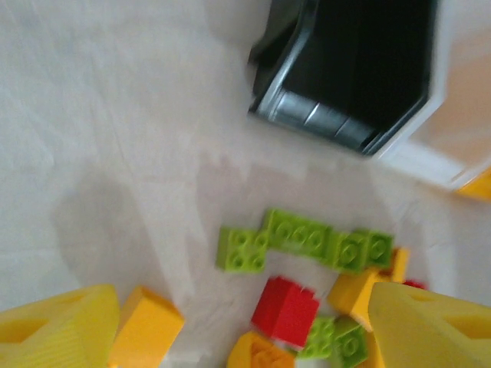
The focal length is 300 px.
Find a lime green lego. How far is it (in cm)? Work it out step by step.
Pixel: (242, 248)
Edge pixels: (218, 248), (265, 253)
Apparent size = sqrt((265 - 218)^2 + (253 - 248)^2) = 47 px
Real size ≈ 3.5 cm
Depth = focal length * real size / apparent size = 300 * 3.5 / 47 = 22.3 cm
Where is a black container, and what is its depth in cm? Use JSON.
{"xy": [343, 76], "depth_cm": 28.8}
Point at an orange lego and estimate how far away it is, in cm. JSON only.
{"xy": [150, 325], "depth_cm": 18.1}
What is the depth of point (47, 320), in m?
0.068
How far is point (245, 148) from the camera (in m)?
0.244
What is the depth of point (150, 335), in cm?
18.0
